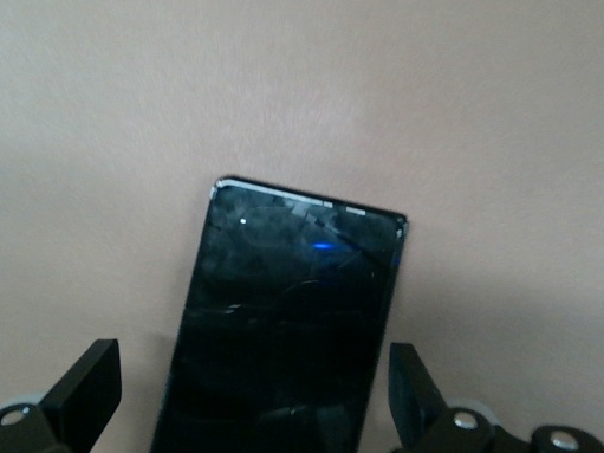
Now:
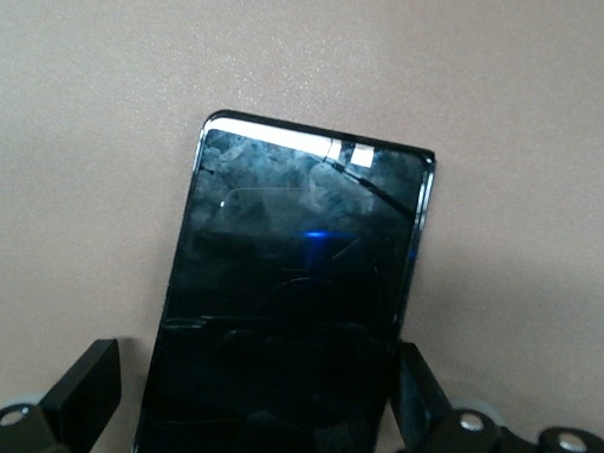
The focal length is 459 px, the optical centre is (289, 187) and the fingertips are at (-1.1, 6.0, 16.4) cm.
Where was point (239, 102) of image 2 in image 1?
[239, 165]
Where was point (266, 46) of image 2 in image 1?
[261, 117]
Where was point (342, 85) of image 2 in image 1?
[325, 151]
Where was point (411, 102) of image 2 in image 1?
[384, 167]
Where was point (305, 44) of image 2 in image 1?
[294, 116]
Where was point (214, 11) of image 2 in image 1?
[216, 87]
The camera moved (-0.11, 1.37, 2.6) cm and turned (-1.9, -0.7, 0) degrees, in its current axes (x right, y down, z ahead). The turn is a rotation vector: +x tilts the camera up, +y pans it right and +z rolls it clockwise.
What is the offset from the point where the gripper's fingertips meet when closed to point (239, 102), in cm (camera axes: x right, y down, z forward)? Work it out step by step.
In image 1: (239, 165)
Lens distortion: small
Corrected for the turn = (239, 165) rotated by (1.9, 0.7, 0) degrees = (245, 150)
Shift in y = 150 - 102 = 48 px
Pixels from centre = 150 - 187 = -37 px
Depth = (focal length · move down - pixels from centre · move ahead) / shift = (459 · 1.37 - (-37) · 2.6) / 48 = (628.83 - (-96.2)) / 48 = 725.03 / 48 = 15.1 cm
Right of the camera = (x - centre x) · depth / focal length = (239 - 289) · 15.1 / 459 = -1.6 cm
Down from the camera = (y - centre y) · depth / focal length = (102 - 187) · 15.1 / 459 = -2.8 cm
Offset = (right, down, depth) - fingertips = (-1.6, -2.8, 15.1) - (-1.1, 6.0, 16.4) = (-0.5, -8.8, -1.3) cm
Between the fingers? no
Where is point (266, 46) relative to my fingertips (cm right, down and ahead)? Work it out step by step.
In image 1: (261, 117)
Lens distortion: small
Corrected for the turn = (261, 117) rotated by (1.9, 0.7, 0) degrees = (266, 101)
Shift in y = 101 - 46 = 55 px
Pixels from centre = 101 - 187 = -86 px
Depth = (focal length · move down - pixels from centre · move ahead) / shift = (459 · 1.37 - (-86) · 2.6) / 55 = (628.83 - (-223.6)) / 55 = 852.43 / 55 = 15.5 cm
Right of the camera = (x - centre x) · depth / focal length = (266 - 289) · 15.5 / 459 = -0.8 cm
Down from the camera = (y - centre y) · depth / focal length = (46 - 187) · 15.5 / 459 = -4.8 cm
Offset = (right, down, depth) - fingertips = (-0.8, -4.8, 15.5) - (-1.1, 6.0, 16.4) = (0.3, -10.8, -0.9) cm
Between the fingers? no
